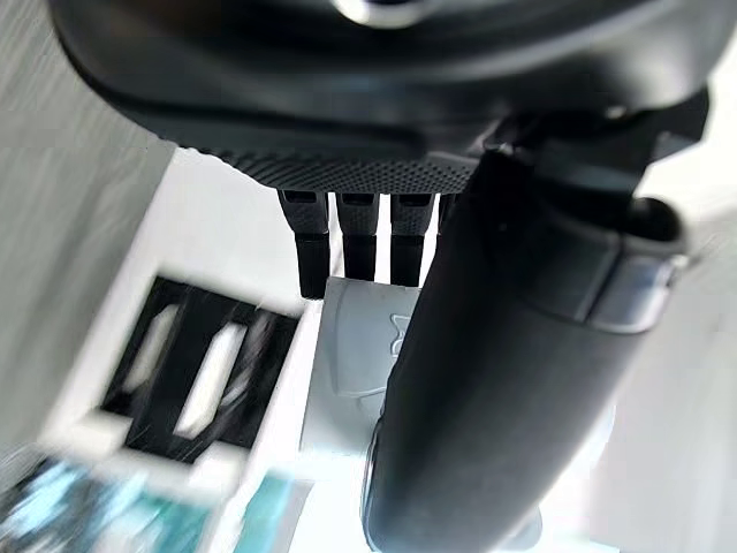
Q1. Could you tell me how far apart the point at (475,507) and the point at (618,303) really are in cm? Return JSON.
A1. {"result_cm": 4.7}

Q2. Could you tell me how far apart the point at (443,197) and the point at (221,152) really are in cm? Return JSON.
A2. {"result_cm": 7.1}

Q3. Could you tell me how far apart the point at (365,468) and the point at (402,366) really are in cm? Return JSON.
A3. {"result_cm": 4.7}

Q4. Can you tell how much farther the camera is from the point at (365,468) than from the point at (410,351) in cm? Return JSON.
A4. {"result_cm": 3.2}

